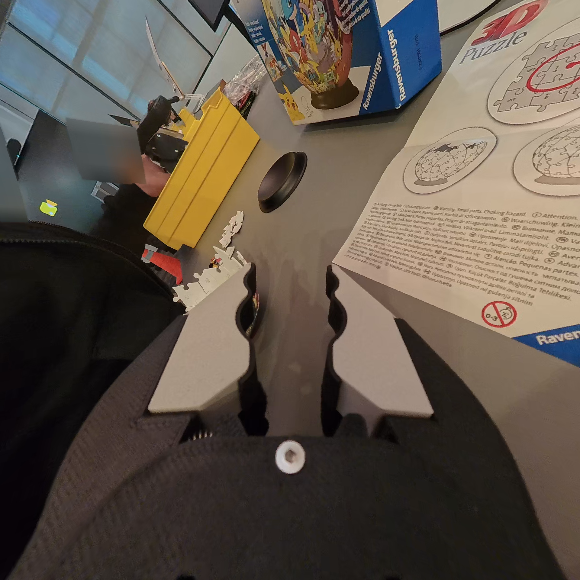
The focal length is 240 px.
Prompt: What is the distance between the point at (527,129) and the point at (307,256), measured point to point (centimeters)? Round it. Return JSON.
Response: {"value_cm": 15}

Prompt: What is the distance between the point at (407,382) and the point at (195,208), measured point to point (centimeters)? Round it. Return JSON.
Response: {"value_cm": 51}

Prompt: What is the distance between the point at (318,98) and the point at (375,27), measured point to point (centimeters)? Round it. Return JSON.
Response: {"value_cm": 10}

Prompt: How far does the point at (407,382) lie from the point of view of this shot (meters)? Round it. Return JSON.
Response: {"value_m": 0.07}

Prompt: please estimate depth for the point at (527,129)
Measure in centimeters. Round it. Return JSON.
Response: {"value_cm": 13}

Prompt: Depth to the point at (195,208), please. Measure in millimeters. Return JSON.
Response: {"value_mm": 488}

